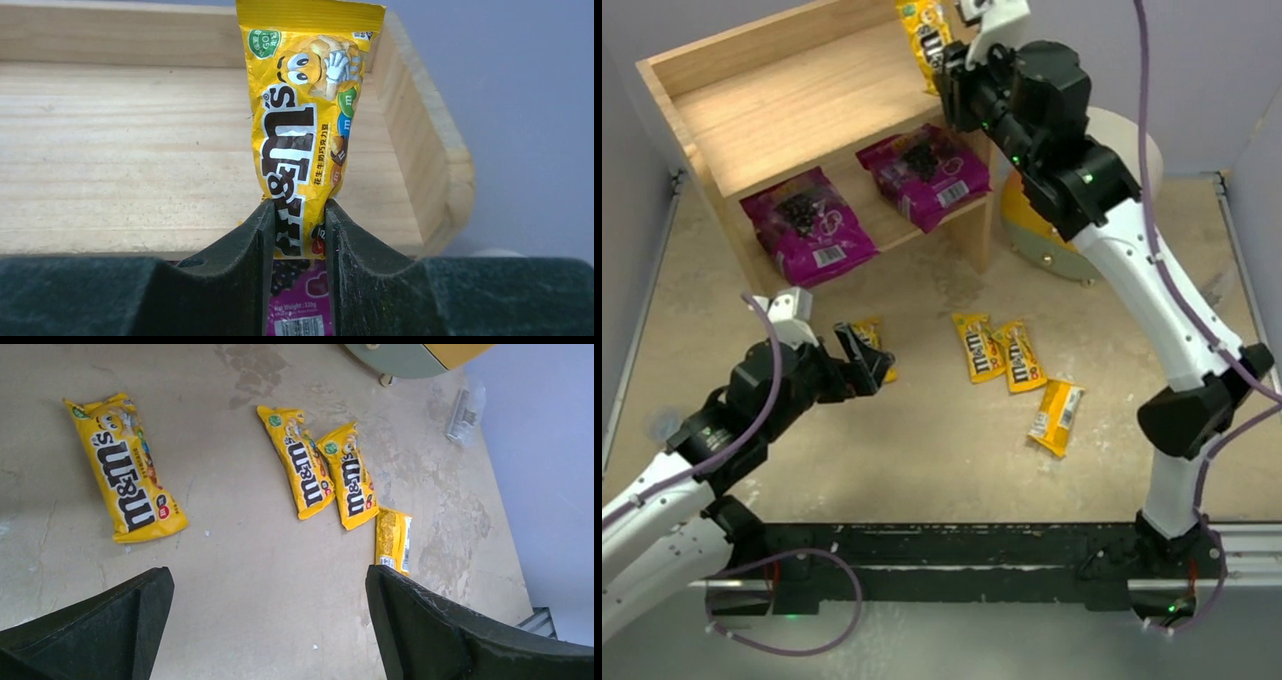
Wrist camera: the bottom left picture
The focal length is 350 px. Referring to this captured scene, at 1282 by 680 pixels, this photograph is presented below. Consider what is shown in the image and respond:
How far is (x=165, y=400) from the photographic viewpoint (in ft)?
1.066

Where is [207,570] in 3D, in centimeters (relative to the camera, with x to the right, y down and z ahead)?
(-8.2, 5.3, 31.1)

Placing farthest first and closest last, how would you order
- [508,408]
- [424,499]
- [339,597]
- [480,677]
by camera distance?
[508,408] > [424,499] > [339,597] > [480,677]

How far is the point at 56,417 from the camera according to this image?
0.875 ft

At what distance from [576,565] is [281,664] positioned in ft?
1.976

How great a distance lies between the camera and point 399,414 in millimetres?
550

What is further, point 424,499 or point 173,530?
point 424,499

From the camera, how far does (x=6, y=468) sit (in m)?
0.241

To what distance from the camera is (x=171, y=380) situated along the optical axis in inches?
13.13

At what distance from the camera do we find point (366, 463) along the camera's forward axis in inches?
18.72

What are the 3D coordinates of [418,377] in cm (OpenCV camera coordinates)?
(17.2, -19.1, 49.2)

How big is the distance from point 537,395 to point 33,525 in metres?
0.799

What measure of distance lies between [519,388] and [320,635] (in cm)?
63.5

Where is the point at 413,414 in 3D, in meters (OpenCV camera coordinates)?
(0.192, -0.160, 0.574)

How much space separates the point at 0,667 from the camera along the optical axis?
5.7 cm

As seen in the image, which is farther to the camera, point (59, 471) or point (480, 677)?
point (59, 471)

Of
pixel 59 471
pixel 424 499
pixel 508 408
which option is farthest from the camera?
pixel 508 408

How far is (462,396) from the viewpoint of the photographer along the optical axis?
68.6 cm

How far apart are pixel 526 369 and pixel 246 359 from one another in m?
0.576

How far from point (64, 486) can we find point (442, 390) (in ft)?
2.084

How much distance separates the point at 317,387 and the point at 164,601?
382 millimetres

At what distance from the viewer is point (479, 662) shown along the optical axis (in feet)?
0.218

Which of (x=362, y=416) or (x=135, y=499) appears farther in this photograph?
(x=362, y=416)
